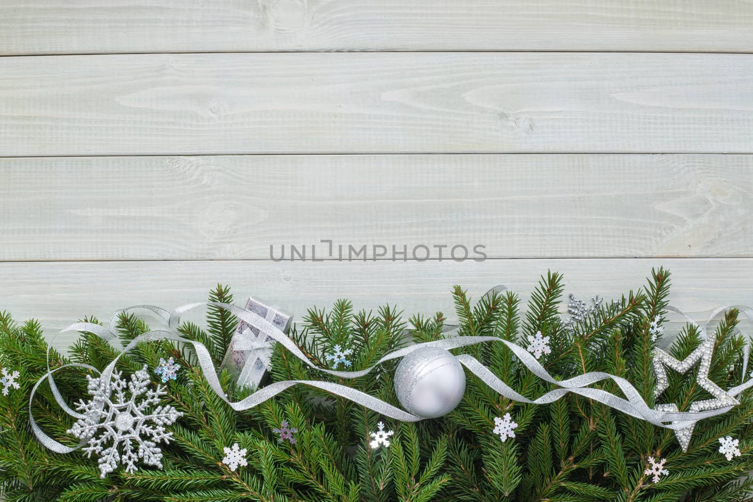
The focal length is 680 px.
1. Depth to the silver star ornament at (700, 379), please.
approximately 578 mm
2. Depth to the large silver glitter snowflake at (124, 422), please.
approximately 567 mm
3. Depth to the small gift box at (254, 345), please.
approximately 609 mm
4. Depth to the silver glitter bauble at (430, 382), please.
approximately 532 mm
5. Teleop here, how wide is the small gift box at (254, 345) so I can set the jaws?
approximately 39 mm
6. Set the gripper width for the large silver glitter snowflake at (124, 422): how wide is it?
approximately 100 mm
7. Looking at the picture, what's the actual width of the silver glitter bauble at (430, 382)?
approximately 56 mm
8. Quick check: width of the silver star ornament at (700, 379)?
approximately 79 mm
